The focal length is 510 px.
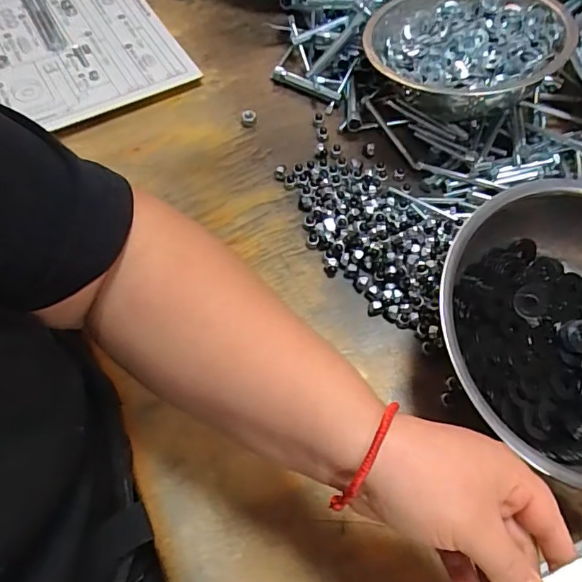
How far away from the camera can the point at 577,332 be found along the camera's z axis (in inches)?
17.77

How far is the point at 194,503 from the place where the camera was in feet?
1.35

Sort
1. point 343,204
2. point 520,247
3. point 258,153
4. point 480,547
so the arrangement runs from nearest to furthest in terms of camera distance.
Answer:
1. point 480,547
2. point 520,247
3. point 343,204
4. point 258,153

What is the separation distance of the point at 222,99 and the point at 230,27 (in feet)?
0.44

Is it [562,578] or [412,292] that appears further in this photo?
[412,292]

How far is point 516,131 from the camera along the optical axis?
56.3 centimetres

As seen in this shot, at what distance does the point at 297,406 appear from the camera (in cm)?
26.9

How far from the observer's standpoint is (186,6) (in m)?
0.69

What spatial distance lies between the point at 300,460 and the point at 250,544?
0.16 m

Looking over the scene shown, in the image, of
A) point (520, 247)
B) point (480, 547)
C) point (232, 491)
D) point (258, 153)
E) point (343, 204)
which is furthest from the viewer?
point (258, 153)

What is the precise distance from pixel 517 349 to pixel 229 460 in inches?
10.50

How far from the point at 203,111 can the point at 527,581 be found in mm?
557

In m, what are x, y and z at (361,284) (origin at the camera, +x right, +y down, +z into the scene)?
(0.070, -0.006, 0.495)

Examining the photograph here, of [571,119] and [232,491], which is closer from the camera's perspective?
[232,491]

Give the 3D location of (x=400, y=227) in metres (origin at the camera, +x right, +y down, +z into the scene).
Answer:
(0.107, -0.061, 0.491)

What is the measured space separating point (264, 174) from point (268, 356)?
1.082 feet

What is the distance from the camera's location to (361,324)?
486mm

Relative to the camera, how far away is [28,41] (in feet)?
2.14

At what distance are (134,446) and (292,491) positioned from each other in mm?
136

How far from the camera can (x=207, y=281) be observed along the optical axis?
11.99 inches

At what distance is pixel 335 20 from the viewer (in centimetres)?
63.1

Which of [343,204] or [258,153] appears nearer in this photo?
[343,204]

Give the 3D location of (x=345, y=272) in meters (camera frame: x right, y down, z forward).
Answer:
(0.056, -0.018, 0.501)
